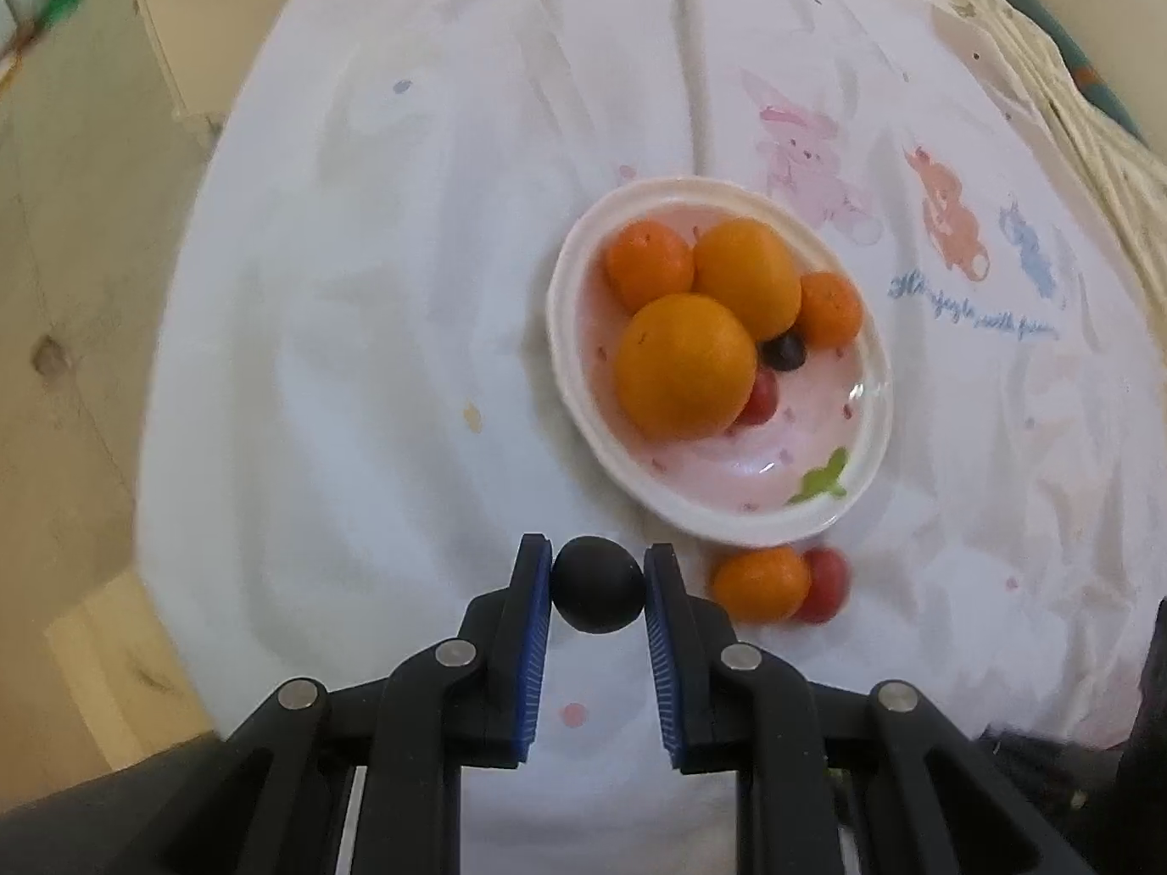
The breadth of the orange at 684,360 is about 5.9 cm.
By my estimate, the orange at 684,360 is 20.2 cm from the camera.
Seen from the camera, the red fruit at 829,571 lies at a depth of 22.9 cm.
